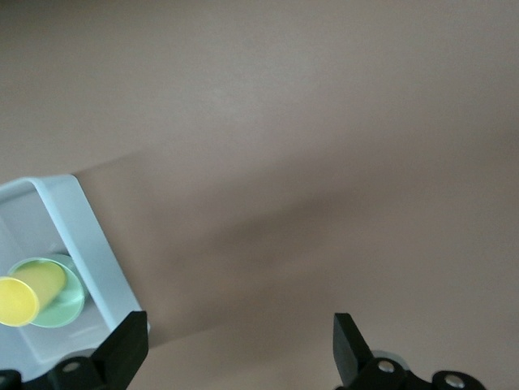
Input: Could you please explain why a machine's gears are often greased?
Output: Grease reduces friction and wear between the gear teeth as they move.
Input: how far are the fingertips from the yellow cup @ x=16, y=301? [mm]
Output: 437 mm.
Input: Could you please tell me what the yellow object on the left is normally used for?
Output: Holding drinks
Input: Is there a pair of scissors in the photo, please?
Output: No, there isn't.
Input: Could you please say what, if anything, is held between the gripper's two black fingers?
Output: Nothing
